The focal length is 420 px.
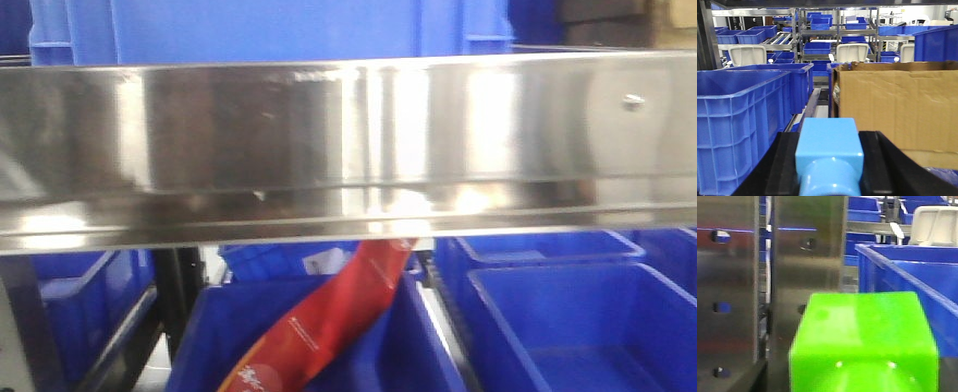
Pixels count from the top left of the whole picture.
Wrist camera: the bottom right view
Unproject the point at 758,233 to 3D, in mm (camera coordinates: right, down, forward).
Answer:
(-50, -44, 305)

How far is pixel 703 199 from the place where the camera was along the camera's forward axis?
0.265 meters

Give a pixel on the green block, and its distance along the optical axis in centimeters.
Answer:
(863, 337), 9.1 centimeters

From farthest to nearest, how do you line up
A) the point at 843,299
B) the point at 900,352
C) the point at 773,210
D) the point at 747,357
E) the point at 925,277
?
the point at 925,277, the point at 747,357, the point at 773,210, the point at 843,299, the point at 900,352

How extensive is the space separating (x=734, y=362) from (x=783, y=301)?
0.083 meters

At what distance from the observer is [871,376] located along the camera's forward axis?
8.5 centimetres

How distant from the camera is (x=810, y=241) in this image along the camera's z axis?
0.267 metres

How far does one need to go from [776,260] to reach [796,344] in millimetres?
181

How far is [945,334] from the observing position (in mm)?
334

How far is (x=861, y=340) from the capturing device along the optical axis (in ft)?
0.296

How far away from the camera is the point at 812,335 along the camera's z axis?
93 mm

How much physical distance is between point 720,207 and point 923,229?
178.2 centimetres

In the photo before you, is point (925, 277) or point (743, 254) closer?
point (743, 254)

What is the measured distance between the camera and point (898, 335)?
0.303 ft

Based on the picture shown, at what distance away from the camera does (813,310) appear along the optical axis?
0.105 metres

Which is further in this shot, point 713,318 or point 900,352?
point 713,318

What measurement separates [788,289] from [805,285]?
0.038ft

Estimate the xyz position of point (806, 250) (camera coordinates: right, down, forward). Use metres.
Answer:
(-0.014, -0.028, 0.268)
